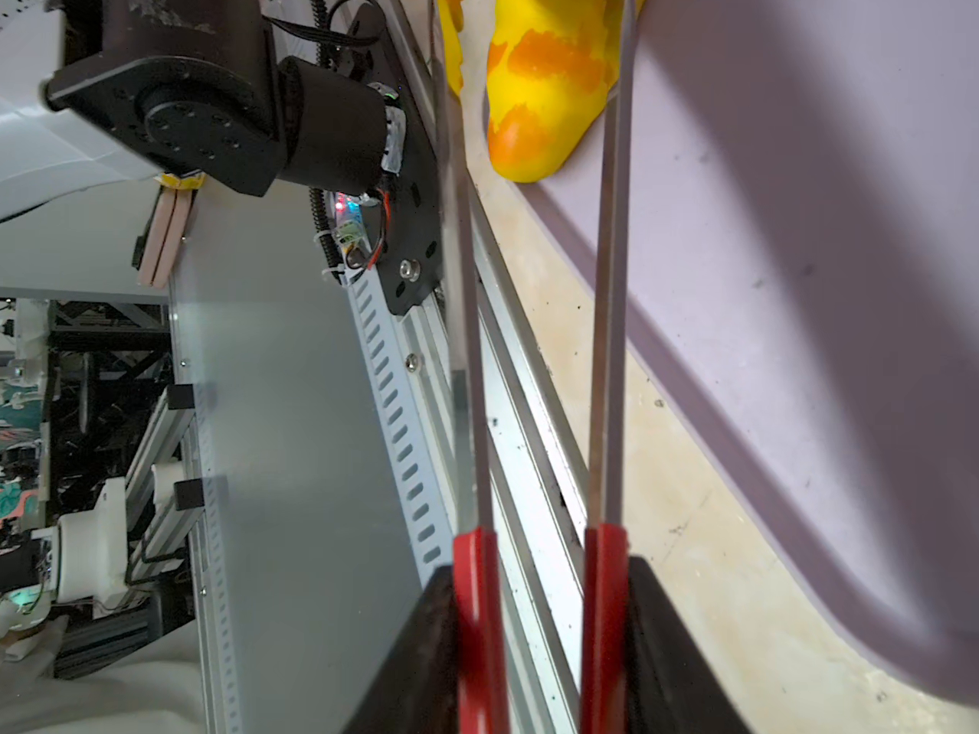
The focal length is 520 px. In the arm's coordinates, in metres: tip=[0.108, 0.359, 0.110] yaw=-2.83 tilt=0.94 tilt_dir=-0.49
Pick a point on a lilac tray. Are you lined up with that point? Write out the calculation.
Lilac tray: pixel (951, 115)
Going straight down, the gripper lands at: (747, 514)
Gap right in the image ≈ 0.063 m
Gap up in the image ≈ 0.102 m
Image right, in the arm's axes = (cos(yaw), sin(yaw)) = (cos(-2.83), sin(-2.83)) = (-0.952, -0.307)
Image up, in the arm's axes = (-sin(yaw), cos(yaw)) = (0.307, -0.952)
Move = gap right × image right + gap up × image up = 0.063 × (-0.952, -0.307) + 0.102 × (0.307, -0.952) = (-0.029, -0.116) m
Goal = tip + move = (0.108, 0.359) + (-0.029, -0.116) = (0.079, 0.243) m
Distance to move = √((-0.029)² + (-0.116)²) = 0.120 m
Lined up (within 0.02 m)? 0.120 ≥ 0.02, so no
